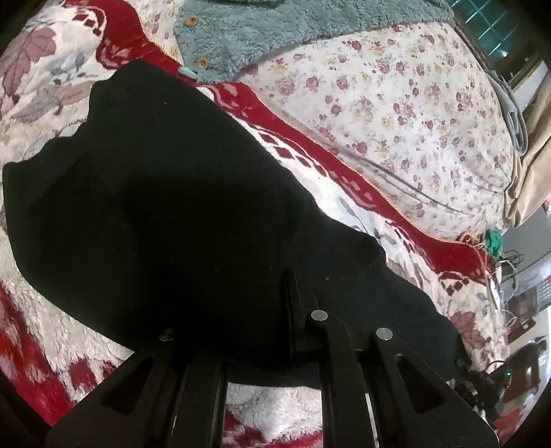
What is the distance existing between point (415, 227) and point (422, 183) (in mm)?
120

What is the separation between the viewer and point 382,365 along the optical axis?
0.051m

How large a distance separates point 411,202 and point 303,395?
1.561 feet

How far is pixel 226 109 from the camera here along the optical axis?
0.246 metres

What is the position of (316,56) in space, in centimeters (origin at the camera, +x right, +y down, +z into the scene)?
(8.2, -32.0, 30.2)

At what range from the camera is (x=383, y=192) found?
0.429 meters

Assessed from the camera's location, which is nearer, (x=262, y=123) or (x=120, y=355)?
(x=120, y=355)

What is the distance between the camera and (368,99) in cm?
33.8

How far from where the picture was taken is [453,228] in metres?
0.455

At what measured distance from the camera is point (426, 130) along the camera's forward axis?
0.372 metres

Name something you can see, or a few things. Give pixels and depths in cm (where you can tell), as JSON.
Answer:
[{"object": "black pants", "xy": [165, 206]}, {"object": "flowered quilt", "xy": [395, 114], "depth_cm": 35.2}, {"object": "grey-green fleece garment", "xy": [269, 34]}]

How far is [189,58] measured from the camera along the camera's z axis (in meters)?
0.290

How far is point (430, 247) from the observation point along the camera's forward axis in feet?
1.480

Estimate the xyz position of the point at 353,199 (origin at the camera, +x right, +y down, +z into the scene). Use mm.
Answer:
(119, -39, 298)

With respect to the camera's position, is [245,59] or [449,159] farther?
[449,159]

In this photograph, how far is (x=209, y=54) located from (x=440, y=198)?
2.018 feet

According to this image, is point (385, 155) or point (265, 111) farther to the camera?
point (385, 155)

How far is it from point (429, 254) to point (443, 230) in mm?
101
